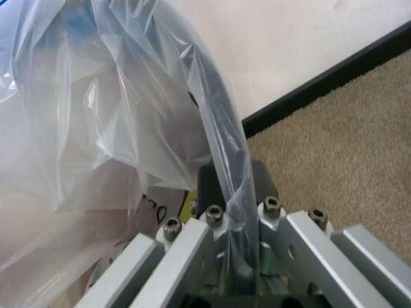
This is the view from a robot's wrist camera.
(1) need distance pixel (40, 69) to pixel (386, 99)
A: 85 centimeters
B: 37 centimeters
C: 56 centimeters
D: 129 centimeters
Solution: C: 56 centimeters
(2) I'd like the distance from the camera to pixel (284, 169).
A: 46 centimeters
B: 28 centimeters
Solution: A: 46 centimeters
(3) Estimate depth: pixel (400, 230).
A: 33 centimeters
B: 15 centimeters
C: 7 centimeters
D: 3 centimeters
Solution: A: 33 centimeters
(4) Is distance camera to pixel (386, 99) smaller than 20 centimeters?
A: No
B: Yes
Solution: A: No
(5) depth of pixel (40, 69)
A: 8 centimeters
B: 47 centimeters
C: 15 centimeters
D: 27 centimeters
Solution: C: 15 centimeters
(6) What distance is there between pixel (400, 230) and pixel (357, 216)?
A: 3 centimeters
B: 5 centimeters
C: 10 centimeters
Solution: B: 5 centimeters
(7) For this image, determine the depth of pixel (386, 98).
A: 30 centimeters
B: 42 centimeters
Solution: B: 42 centimeters
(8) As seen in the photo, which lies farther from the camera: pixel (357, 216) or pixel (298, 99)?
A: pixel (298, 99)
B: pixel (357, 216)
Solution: A: pixel (298, 99)
